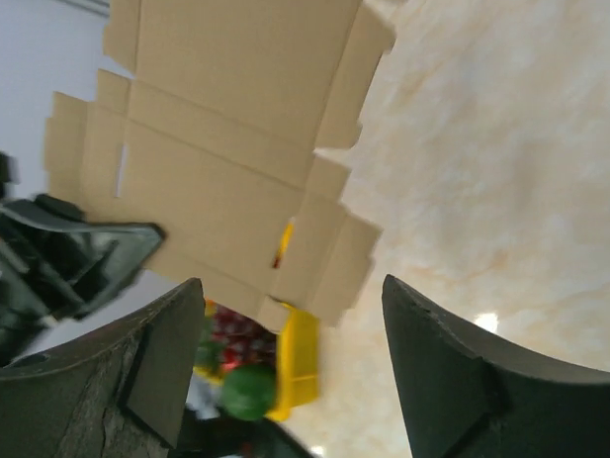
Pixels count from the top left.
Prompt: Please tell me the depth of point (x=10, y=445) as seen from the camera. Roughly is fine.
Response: ~0.05m

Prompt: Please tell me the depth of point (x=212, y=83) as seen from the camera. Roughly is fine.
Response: ~0.22m

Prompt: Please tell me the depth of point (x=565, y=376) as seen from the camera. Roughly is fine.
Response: ~0.06m

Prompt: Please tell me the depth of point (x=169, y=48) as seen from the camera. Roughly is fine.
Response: ~0.22m

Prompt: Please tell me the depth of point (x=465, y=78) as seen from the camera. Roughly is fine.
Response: ~0.36m

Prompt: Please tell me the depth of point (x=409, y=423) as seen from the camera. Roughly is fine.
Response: ~0.11m

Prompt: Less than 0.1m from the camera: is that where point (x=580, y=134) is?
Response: No

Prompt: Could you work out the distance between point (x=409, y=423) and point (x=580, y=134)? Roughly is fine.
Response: ~0.26m

